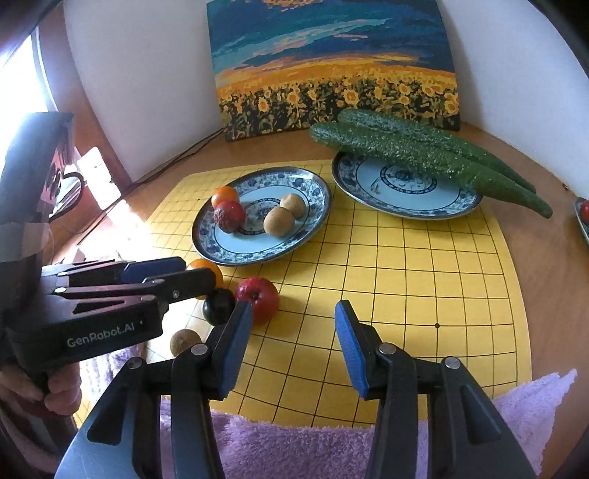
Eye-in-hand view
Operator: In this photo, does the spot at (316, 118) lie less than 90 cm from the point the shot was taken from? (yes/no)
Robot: yes
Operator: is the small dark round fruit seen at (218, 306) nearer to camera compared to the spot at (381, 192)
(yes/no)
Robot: yes
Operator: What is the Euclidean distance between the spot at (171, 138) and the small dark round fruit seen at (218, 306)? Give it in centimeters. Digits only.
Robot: 52
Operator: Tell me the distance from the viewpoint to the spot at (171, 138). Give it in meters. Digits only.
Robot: 0.47
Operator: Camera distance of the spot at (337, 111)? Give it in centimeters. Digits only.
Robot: 36
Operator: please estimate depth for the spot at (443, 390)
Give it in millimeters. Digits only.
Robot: 52
